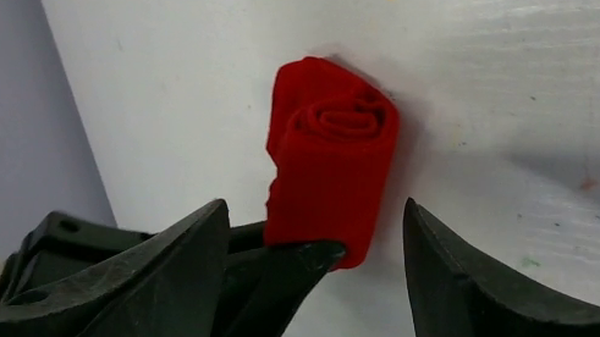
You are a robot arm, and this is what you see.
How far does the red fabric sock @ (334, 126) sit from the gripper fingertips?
4.4 centimeters away.
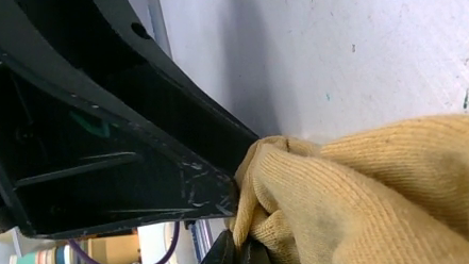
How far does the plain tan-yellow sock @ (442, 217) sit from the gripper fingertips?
8.7 centimeters away.
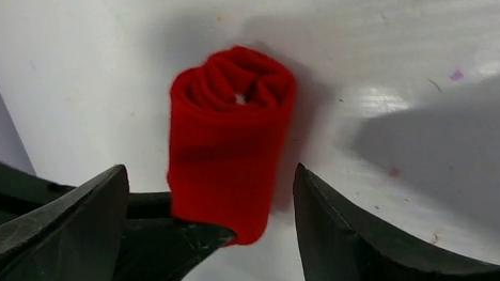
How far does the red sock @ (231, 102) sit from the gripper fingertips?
2.9 centimeters away.
